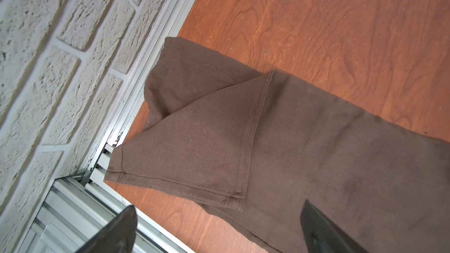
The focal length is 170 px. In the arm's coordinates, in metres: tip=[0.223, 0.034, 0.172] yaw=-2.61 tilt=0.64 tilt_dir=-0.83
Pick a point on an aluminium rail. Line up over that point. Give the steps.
Aluminium rail: at (151, 47)
Going straight down, the gripper lands at: (234, 169)
Gap right in the image ~ -0.173 m
Gap up in the image ~ 0.225 m
Image right, in the arm's axes = (cos(yaw), sin(yaw)) = (cos(-2.61), sin(-2.61)) = (-0.862, -0.507)
Image up, in the arm's axes = (-sin(yaw), cos(yaw)) = (0.507, -0.862)
Move = gap right * image right + gap up * image up = -0.173 * (-0.862, -0.507) + 0.225 * (0.507, -0.862) = (0.263, -0.106) m
Target = tip + move = (0.223, 0.034) + (0.263, -0.106) = (0.486, -0.072) m
Length of the move = sqrt(0.263**2 + (-0.106)**2) = 0.284 m
Already lined up (within 0.02 m)? 0.284 >= 0.02, so no
